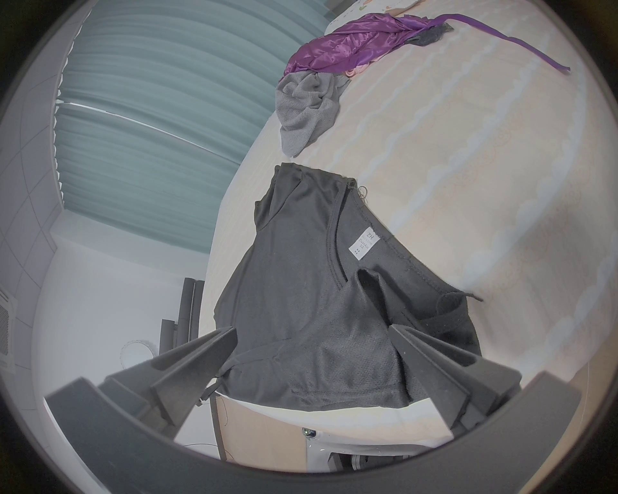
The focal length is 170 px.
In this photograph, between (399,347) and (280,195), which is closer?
(399,347)

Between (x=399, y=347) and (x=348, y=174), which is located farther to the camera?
(x=348, y=174)

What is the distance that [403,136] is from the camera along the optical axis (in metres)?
0.15

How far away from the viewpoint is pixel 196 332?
1.73m

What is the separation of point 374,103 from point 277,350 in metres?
0.40

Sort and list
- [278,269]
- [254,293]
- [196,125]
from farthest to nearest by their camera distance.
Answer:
[196,125] > [254,293] > [278,269]

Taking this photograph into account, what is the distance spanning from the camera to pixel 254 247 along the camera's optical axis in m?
0.38

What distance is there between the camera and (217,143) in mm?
1244

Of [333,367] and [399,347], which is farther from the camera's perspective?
[333,367]

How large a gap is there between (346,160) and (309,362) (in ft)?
0.85

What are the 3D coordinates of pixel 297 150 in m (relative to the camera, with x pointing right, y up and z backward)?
(-0.022, 0.214, -0.339)

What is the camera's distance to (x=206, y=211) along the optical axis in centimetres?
181.8

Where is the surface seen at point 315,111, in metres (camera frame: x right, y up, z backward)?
(0.015, 0.254, -0.258)

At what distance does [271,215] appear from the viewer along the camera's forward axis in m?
0.34

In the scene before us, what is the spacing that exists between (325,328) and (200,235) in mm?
2498

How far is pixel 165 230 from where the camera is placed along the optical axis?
6.074ft

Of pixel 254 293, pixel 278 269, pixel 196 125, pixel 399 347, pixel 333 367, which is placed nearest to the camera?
pixel 399 347

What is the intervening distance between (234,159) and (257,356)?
167.4 centimetres

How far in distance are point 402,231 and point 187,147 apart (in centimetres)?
182.5

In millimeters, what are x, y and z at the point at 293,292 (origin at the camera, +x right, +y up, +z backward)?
(-20, -64, -226)

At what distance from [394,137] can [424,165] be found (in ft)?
0.21

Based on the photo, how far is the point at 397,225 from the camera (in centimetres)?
14.3

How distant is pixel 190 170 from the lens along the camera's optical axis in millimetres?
1363
